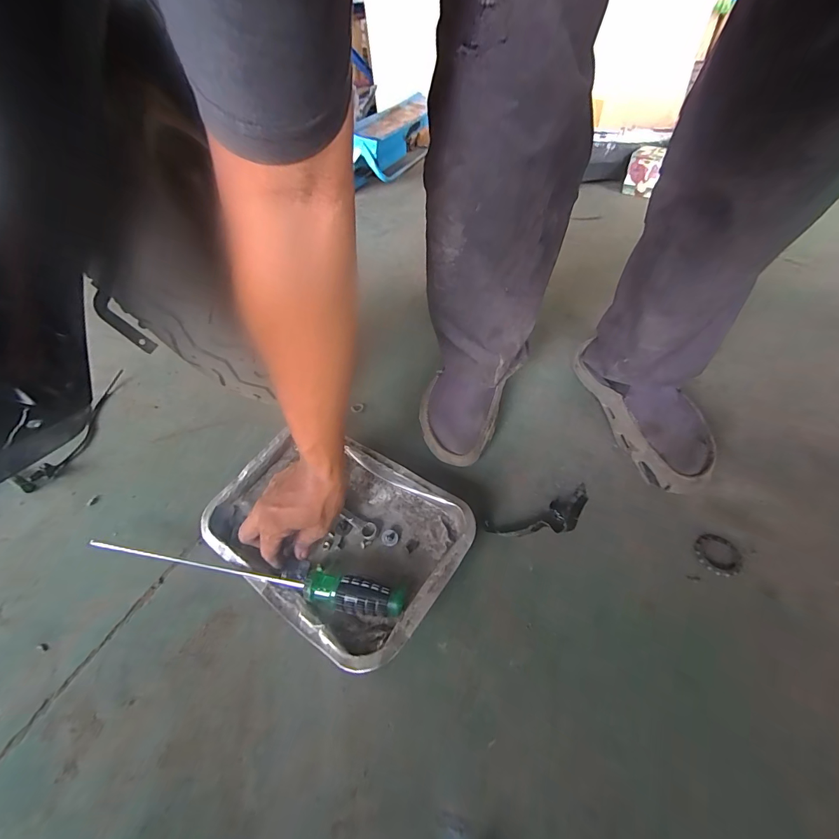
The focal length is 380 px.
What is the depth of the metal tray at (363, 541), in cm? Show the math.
Edge pixels: (250, 461), (426, 616)
True span ~ 28.5 cm
Apparent span = sqrt((426 - 250)**2 + (616 - 461)**2) = 235 px
Distance from the camera = focal length * true span / apparent span = 380 * 28.5 / 235 = 46.1 cm
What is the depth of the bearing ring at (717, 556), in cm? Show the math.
Edge pixels: (694, 541), (742, 567)
True span ~ 6.0 cm
Apparent span = sqrt((742 - 694)**2 + (567 - 541)**2) = 55 px
Distance from the camera = focal length * true span / apparent span = 380 * 6.0 / 55 = 41.5 cm
